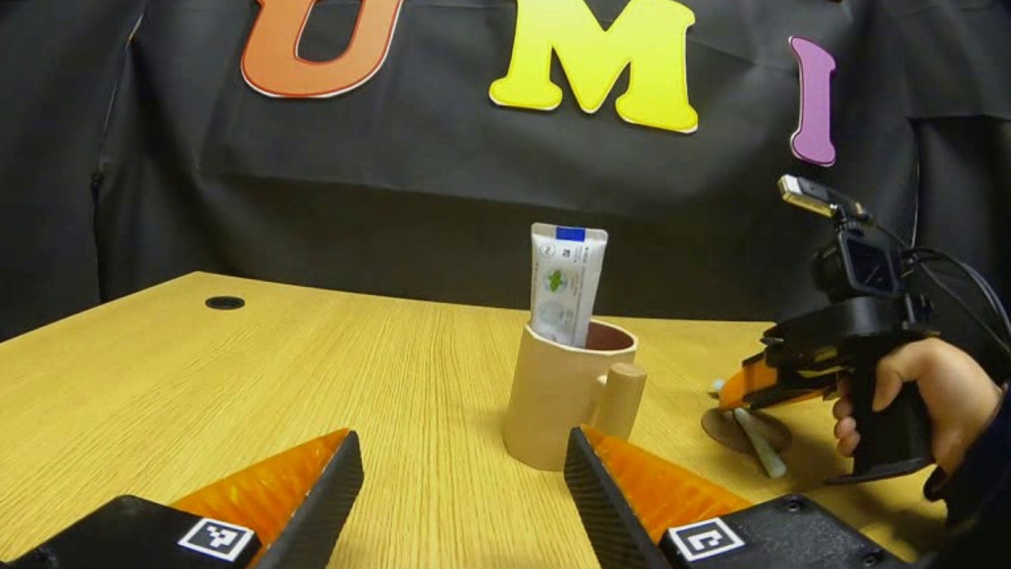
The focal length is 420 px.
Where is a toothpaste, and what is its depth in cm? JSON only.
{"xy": [566, 248], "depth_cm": 23.5}
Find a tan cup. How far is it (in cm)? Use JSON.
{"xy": [578, 386], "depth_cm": 23.0}
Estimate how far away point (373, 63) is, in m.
0.558
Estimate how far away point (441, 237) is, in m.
0.600
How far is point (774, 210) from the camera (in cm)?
59.5
